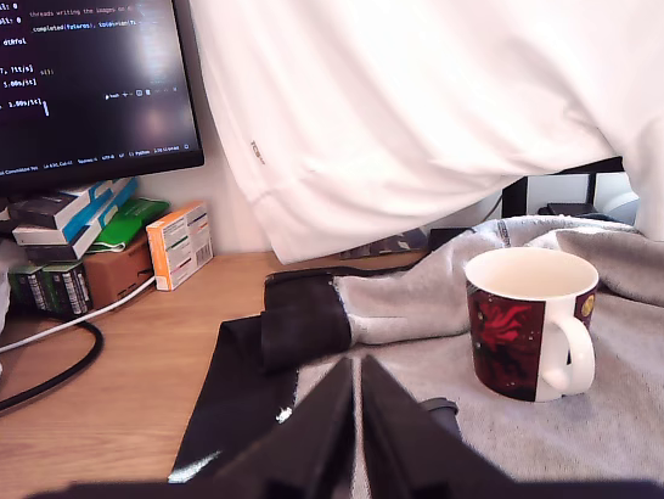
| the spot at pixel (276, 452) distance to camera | 0.088 m |
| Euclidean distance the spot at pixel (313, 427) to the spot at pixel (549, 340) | 0.288 m |
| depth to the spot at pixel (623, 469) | 0.311 m |
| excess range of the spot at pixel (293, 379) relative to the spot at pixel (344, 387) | 0.314 m |
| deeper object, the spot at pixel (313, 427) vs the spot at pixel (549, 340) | The spot at pixel (549, 340) |
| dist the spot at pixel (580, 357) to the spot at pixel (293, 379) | 0.204 m |
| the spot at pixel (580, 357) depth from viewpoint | 0.336 m |
